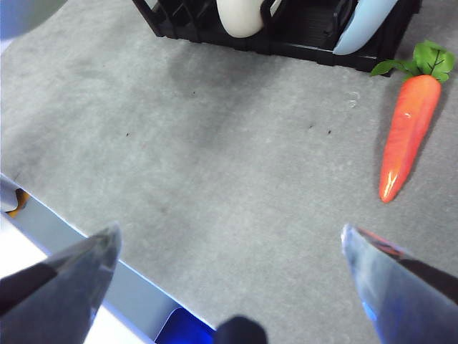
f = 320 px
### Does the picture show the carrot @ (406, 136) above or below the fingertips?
above

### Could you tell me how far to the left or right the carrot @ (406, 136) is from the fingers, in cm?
17.3 centimeters right

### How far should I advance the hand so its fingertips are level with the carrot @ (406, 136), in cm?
20.1 centimeters

